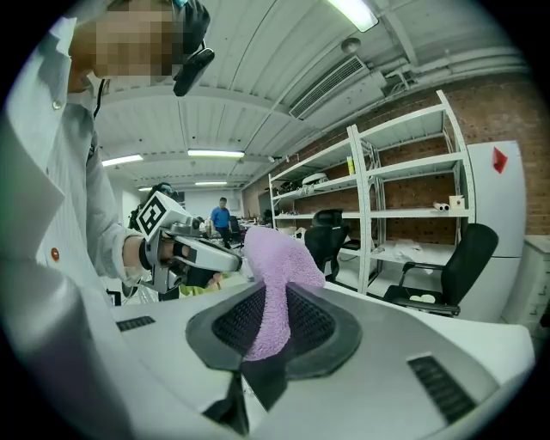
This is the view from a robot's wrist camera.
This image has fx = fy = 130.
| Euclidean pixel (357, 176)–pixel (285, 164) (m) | 2.55 |
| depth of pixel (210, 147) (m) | 2.91 |
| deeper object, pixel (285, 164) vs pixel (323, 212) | pixel (285, 164) |
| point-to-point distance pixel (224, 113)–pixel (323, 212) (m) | 2.37 |
